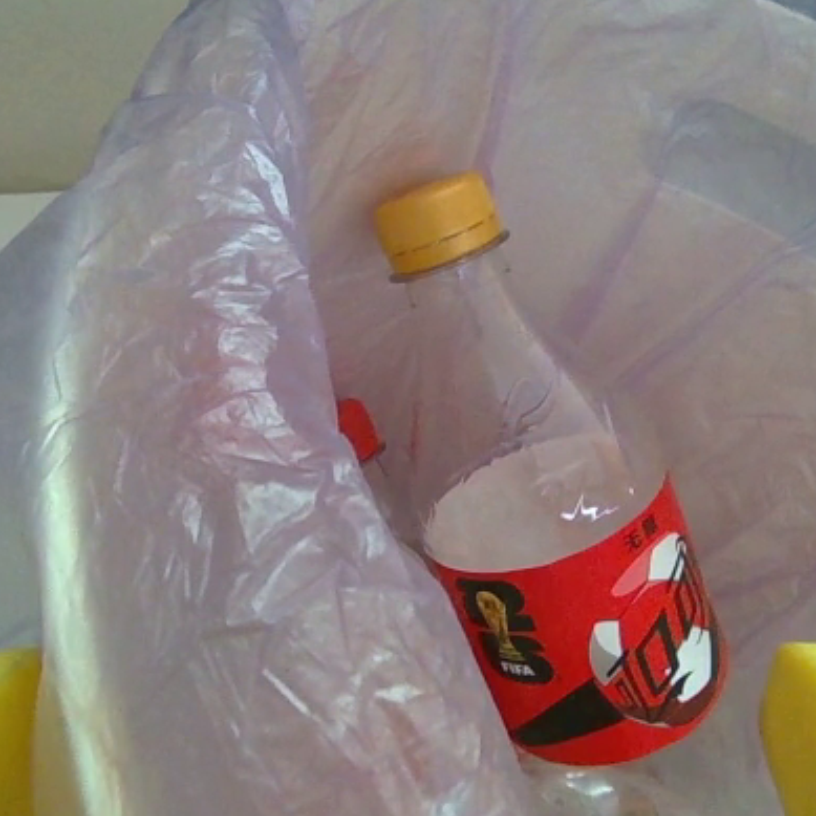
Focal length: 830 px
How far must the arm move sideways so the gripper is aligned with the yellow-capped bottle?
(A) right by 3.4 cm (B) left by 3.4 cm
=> A
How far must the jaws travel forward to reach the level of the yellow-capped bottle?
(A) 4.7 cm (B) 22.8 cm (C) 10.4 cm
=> C
